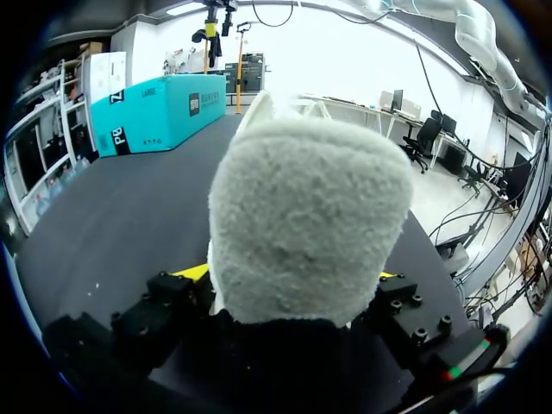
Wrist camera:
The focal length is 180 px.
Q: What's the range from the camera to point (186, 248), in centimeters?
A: 13.8
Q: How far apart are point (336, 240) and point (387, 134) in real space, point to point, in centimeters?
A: 329.8
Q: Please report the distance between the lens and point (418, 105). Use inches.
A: 95.9
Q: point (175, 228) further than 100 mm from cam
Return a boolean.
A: true
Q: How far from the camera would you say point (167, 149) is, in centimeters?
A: 30.9
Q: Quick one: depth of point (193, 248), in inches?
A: 5.5
